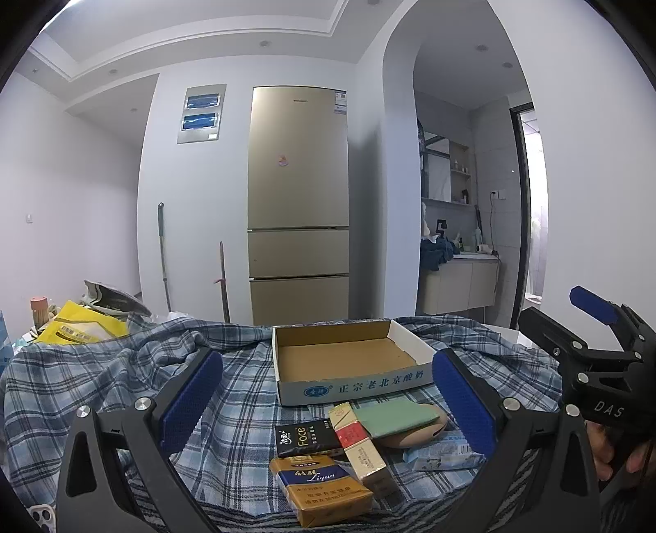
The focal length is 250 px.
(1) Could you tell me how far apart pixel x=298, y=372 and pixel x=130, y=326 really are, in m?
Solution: 0.344
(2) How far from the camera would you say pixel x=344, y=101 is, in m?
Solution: 1.170
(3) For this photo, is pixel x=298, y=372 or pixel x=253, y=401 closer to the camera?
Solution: pixel x=253, y=401
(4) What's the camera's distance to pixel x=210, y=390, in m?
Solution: 0.090
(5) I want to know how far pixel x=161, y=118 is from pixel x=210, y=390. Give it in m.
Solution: 2.161
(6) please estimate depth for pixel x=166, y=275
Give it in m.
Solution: 1.568
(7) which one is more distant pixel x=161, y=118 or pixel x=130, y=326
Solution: pixel x=161, y=118
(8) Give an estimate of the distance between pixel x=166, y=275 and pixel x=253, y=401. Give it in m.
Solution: 1.675
